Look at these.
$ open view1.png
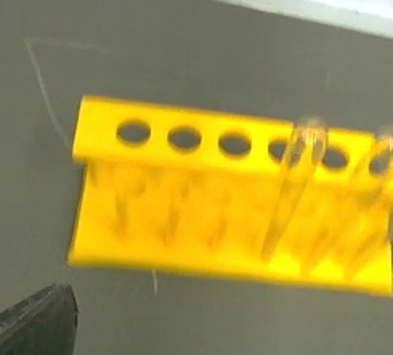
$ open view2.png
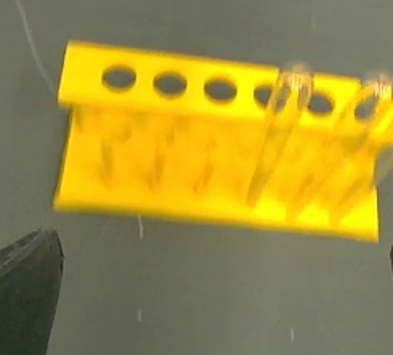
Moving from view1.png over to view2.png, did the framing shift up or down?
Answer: Down
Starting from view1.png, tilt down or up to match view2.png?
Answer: Down
